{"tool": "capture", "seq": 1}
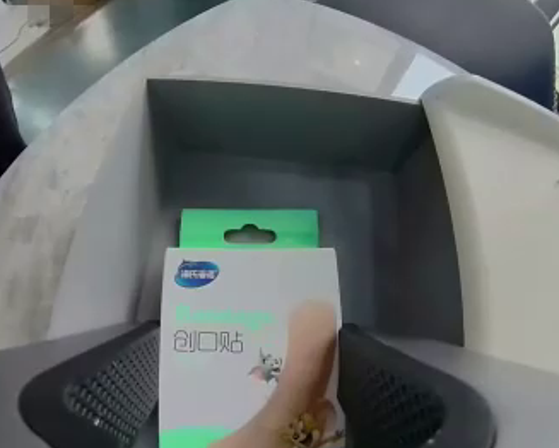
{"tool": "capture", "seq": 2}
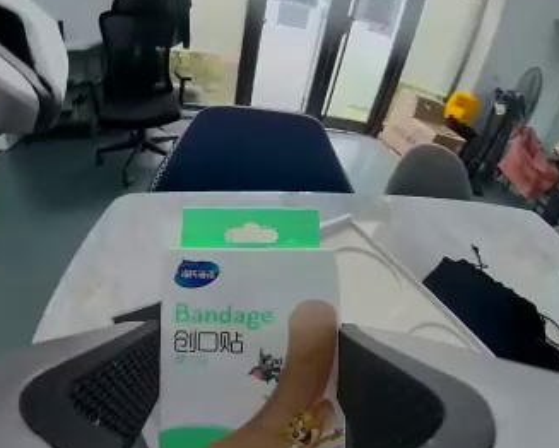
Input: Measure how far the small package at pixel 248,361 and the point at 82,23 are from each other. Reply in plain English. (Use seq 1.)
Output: Just about 94.2 in.
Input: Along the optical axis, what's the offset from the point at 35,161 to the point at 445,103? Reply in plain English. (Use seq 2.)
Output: Depth difference is 45.9 in.
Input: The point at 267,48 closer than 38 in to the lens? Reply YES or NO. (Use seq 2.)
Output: NO
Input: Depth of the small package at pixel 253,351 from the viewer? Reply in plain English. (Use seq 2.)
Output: Maybe 3.4 in.
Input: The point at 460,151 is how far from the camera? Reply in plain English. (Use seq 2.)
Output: The depth is 93.6 in.
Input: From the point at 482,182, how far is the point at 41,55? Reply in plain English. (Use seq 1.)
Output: They're about 89.8 in apart.
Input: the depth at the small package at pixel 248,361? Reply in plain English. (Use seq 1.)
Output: Its depth is about 3.5 in.
